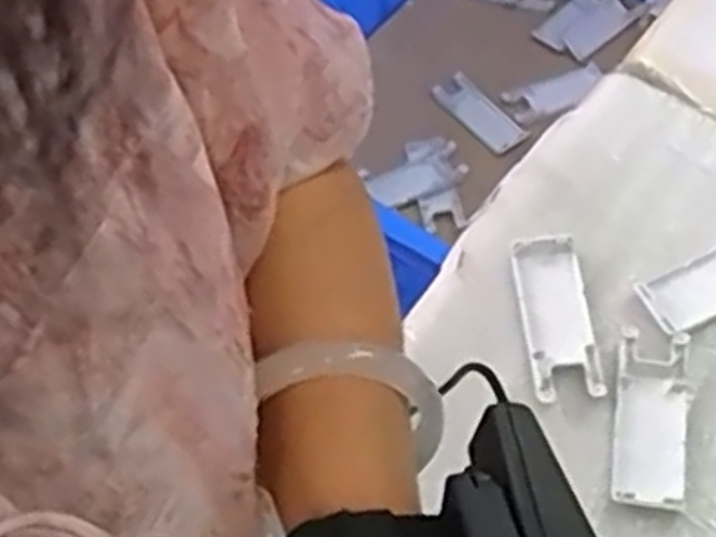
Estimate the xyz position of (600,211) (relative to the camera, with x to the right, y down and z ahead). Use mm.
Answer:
(152, -36, 638)

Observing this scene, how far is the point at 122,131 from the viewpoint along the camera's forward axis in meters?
0.245

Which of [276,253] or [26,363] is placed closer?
[26,363]

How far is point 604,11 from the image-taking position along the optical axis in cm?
108.0

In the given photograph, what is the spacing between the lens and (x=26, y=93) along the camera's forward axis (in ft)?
0.739

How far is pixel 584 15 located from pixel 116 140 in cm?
91.7

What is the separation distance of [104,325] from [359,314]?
0.118 meters

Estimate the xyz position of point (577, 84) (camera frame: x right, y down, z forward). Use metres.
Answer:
(0.221, -0.185, 1.035)

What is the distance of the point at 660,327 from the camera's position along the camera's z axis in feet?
1.935

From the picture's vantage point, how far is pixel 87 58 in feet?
0.761

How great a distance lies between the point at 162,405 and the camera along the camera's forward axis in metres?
0.273

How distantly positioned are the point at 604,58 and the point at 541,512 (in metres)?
0.833

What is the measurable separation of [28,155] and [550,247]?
1.432 ft

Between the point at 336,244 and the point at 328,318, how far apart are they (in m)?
0.032

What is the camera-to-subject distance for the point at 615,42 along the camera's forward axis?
106.1 cm

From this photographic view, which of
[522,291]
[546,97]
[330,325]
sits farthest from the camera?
[546,97]

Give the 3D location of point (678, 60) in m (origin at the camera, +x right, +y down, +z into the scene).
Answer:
(0.219, -0.141, 0.696)

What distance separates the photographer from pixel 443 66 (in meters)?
1.062

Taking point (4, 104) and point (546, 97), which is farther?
point (546, 97)

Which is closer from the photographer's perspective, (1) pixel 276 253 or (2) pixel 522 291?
(1) pixel 276 253

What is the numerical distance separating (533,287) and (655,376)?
0.089m

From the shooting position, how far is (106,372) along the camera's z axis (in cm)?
25.7

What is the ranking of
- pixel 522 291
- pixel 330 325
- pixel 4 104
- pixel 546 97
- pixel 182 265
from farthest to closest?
pixel 546 97, pixel 522 291, pixel 330 325, pixel 182 265, pixel 4 104
